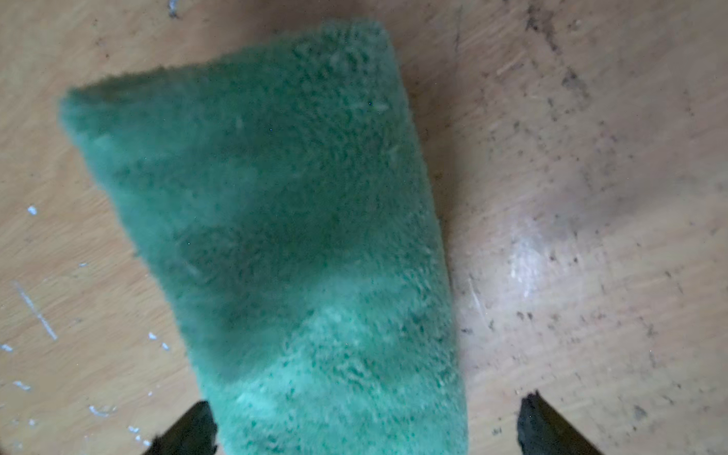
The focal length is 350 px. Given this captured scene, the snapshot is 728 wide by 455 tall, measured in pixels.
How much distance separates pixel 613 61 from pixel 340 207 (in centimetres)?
9.4

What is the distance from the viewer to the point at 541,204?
0.122 m

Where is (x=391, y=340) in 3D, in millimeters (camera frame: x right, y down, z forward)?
(8, 31, 101)

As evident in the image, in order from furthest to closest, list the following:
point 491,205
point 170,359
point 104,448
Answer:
point 104,448, point 170,359, point 491,205

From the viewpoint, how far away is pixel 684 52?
0.339 feet

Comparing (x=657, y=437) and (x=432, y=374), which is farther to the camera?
(x=657, y=437)

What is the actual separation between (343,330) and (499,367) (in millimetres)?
80

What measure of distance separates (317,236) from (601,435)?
0.146m

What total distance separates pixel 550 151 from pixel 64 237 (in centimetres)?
20.2

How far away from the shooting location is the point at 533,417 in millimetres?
88

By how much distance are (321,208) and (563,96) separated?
0.085m

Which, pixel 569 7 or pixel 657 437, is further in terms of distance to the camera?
pixel 657 437

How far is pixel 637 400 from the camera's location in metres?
0.140

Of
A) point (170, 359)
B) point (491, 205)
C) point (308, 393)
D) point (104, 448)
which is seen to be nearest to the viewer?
point (308, 393)

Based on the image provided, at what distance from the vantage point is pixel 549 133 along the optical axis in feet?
0.376

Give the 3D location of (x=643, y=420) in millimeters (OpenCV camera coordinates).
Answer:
(112, 72, 142)

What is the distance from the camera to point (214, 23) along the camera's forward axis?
0.386 feet

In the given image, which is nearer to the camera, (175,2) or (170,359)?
(175,2)

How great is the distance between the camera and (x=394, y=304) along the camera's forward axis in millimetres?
99

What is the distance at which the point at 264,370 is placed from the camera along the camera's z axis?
0.098 meters

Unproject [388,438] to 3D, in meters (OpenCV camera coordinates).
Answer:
(0.008, 0.062, 0.110)

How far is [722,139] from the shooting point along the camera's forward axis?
109mm

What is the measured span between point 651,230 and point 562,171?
3.6 cm
